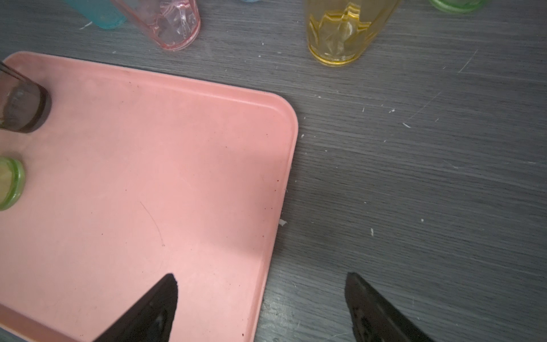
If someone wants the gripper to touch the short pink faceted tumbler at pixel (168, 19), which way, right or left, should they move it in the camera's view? Left.
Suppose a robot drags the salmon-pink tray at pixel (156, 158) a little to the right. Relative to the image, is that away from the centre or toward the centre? Toward the centre.
